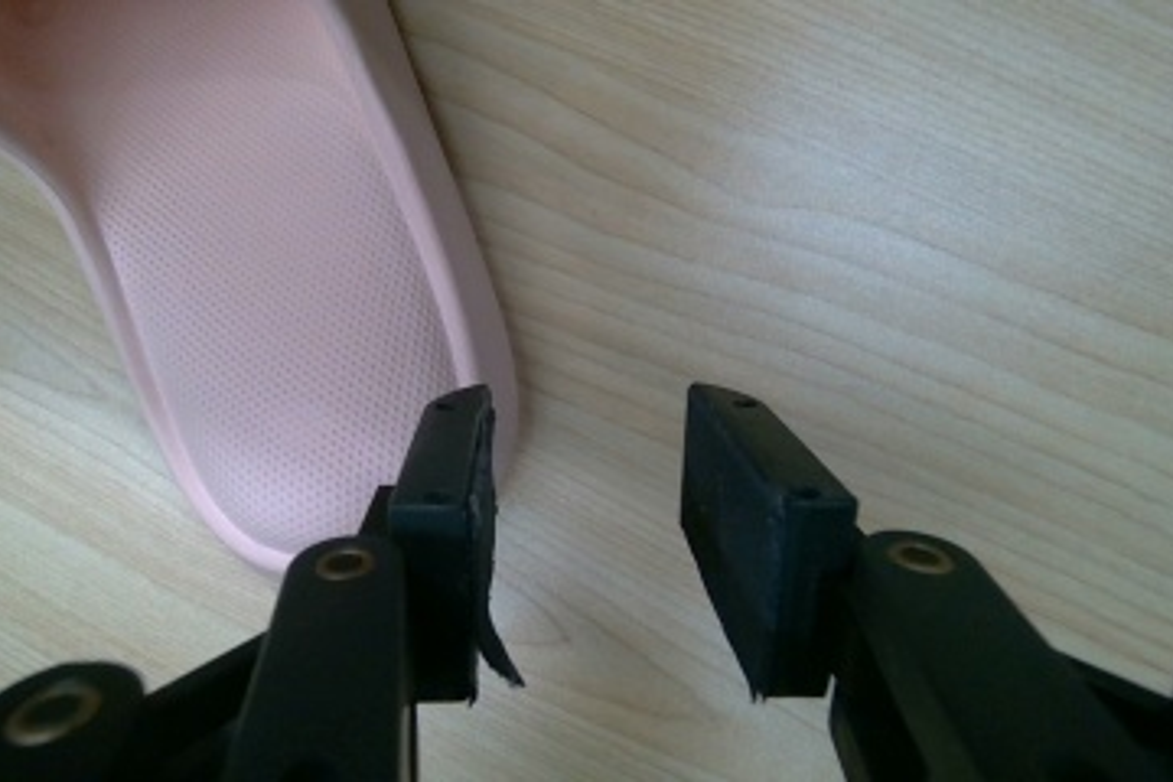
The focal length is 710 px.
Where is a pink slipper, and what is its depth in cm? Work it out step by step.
Pixel: (216, 131)
Edge pixels: (93, 289), (405, 59)
Size in the image = sqrt((405 - 93)**2 + (289 - 59)**2) = 388 px
Actual size ~ 9.3 cm
Distance from the camera = focal length * actual size / size in the image = 710 * 9.3 / 388 = 17.0 cm
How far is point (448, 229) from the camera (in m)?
0.17
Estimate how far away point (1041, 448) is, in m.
0.17
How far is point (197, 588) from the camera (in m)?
0.19
